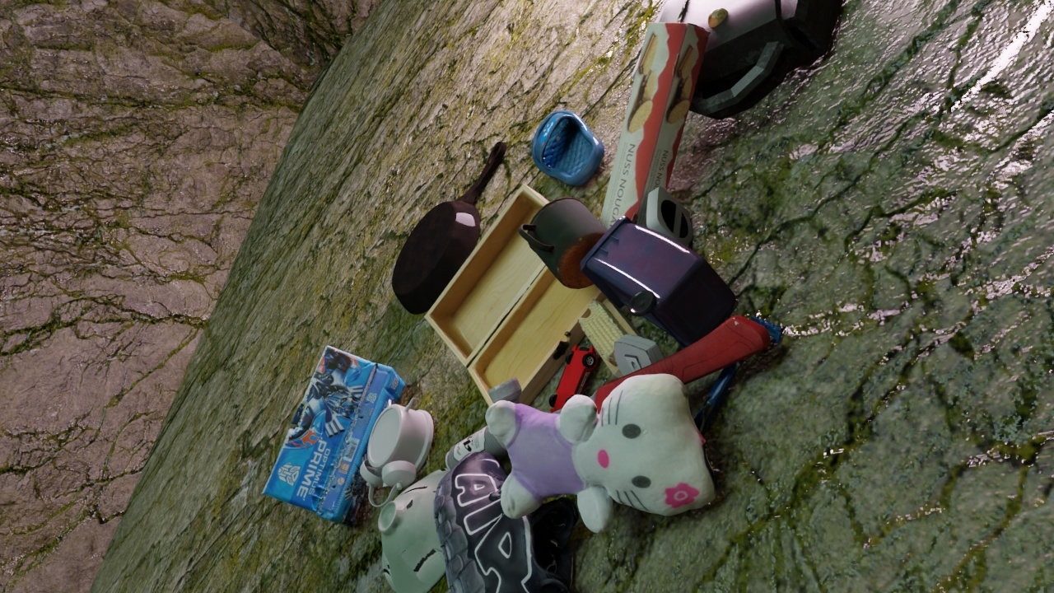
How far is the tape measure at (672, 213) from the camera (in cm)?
86.2
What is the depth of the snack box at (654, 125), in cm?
89.6
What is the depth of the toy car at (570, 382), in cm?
88.8
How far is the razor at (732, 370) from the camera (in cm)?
71.4
